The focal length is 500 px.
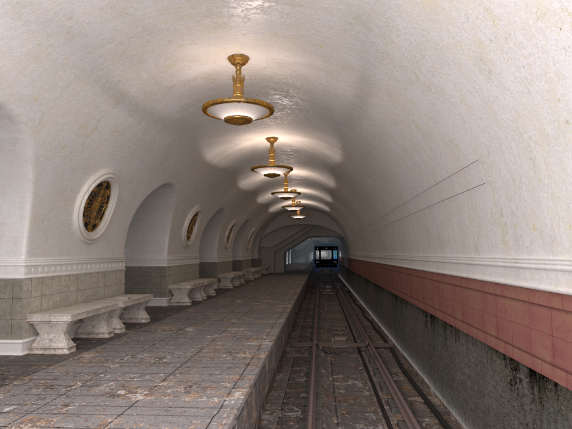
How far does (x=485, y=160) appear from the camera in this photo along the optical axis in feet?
15.5

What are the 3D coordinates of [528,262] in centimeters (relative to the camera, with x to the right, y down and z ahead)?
(202, 40, 412)

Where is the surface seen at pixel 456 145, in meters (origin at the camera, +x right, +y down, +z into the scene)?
(1.83, -0.74, 5.34)

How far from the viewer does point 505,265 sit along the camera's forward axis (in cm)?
461

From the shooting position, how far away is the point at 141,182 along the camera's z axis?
9550mm

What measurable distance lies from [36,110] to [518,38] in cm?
504

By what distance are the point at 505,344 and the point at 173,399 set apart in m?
3.14

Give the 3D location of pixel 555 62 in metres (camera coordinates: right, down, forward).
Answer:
(1.67, -0.94, 3.07)

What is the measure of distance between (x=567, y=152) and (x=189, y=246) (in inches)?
471

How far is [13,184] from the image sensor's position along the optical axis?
20.8ft

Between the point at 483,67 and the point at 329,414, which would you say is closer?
the point at 483,67

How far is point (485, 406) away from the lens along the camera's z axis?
223 inches

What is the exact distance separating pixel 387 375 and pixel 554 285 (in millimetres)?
5240

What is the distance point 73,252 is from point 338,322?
452 inches

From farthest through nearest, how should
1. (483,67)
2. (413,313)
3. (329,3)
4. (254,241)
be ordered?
1. (254,241)
2. (413,313)
3. (329,3)
4. (483,67)

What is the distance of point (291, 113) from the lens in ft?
31.2

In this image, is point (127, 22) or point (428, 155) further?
point (428, 155)

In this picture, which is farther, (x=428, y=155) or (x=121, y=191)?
(x=121, y=191)

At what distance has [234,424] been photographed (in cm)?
390

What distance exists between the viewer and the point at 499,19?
132 inches

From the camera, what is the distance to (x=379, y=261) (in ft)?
48.3

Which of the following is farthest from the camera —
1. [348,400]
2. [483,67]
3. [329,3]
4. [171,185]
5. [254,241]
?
[254,241]

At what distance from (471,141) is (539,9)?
2.03 meters
